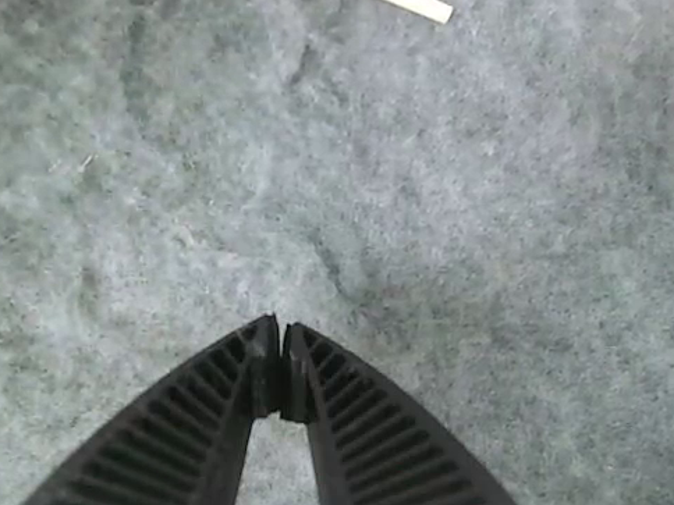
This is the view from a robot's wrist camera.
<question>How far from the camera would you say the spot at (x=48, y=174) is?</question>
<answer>approx. 0.152m</answer>
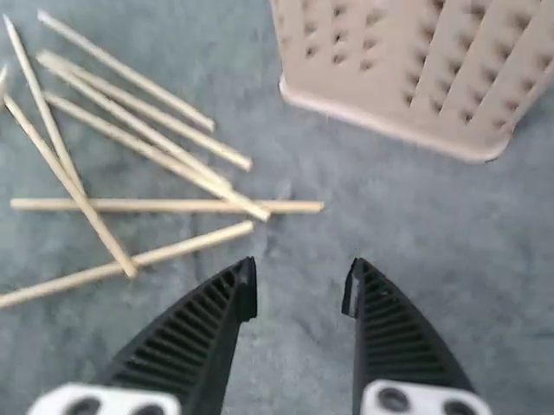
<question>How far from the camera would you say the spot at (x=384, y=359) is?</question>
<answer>approx. 0.088m</answer>
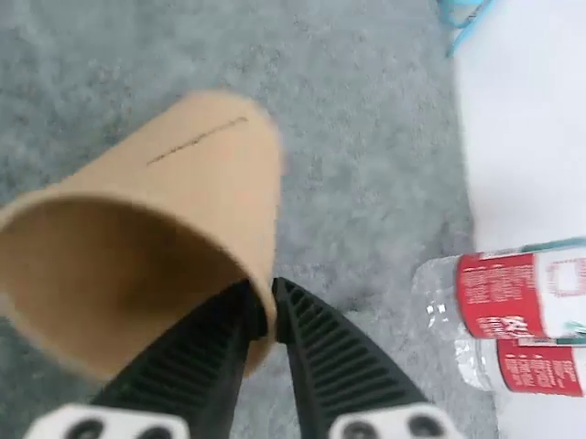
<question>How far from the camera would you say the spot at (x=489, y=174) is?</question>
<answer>approx. 0.435m</answer>
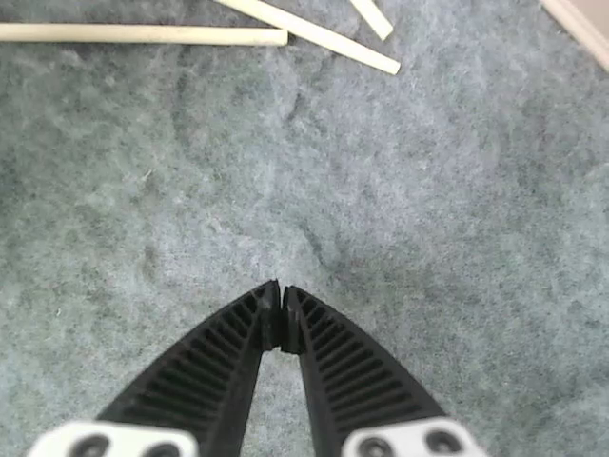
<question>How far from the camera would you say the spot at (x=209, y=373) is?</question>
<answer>approx. 0.093m</answer>
